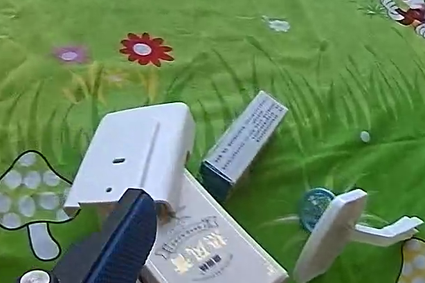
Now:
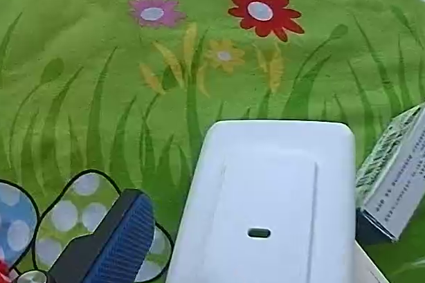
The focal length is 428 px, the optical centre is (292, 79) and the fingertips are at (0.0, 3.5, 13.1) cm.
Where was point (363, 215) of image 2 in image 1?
[204, 165]
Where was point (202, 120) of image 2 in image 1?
[101, 118]
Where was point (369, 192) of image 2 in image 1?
[210, 151]
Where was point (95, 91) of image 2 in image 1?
[33, 103]
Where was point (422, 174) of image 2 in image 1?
[255, 138]
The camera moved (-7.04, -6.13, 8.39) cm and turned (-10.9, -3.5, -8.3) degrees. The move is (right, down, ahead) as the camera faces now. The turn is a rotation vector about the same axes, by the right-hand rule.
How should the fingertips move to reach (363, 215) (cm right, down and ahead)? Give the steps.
In image 1: (204, 165)
Lens distortion: small
With the camera's turn undone = (204, 165) rotated by (10.9, 3.5, 8.3) degrees = (227, 71)
Disparity in y = 71 − 215 = -144 px
Pixels from centre = 71 − 79 = -8 px
Depth = (focal length × move down − pixels from centre × move ahead) / disparity = (428 × (-6.13) − (-8) × 8.39) / (-144) = (-2623.64 − (-67.12)) / (-144) = -2556.52 / (-144) = 17.8 cm
Right of the camera ≈ 3.0 cm
Down from the camera ≈ 5.9 cm
Offset = (right, down, depth) − fingertips = (3.0, 5.9, 17.8) − (0.0, 3.5, 13.1) = (3.0, 2.4, 4.7) cm
Would closing now pinch that exact spot? no
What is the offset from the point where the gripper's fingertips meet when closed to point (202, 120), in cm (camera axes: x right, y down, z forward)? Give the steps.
In image 1: (101, 118)
Lens distortion: noticeable, but triangulation still works here
With the camera's turn undone = (101, 118) rotated by (10.9, 3.5, 8.3) degrees = (133, 11)
Disparity in y = 11 − 120 = -109 px
Pixels from centre = 11 − 79 = -68 px
Depth = (focal length × move down − pixels from centre × move ahead) / disparity = (428 × (-6.13) − (-68) × 8.39) / (-109) = (-2623.64 − (-570.52)) / (-109) = -2053.12 / (-109) = 18.8 cm
Right of the camera ≈ -4.1 cm
Down from the camera ≈ 1.9 cm
Offset = (right, down, depth) − fingertips = (-4.1, 1.9, 18.8) − (0.0, 3.5, 13.1) = (-4.1, -1.6, 5.7) cm
Would closing now pinch that exact spot? no
